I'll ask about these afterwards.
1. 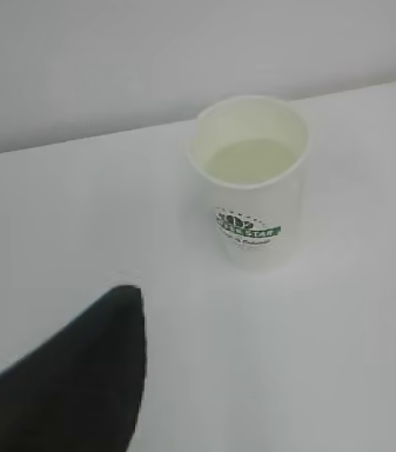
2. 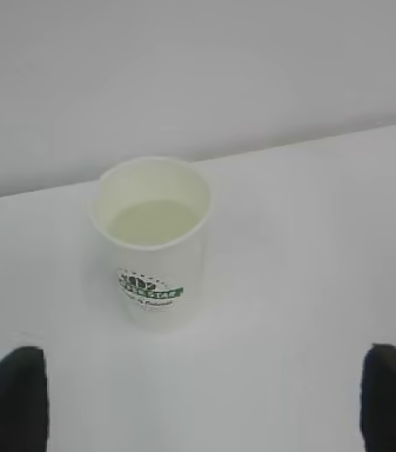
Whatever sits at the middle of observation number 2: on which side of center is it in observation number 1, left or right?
right
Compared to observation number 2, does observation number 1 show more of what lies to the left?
yes
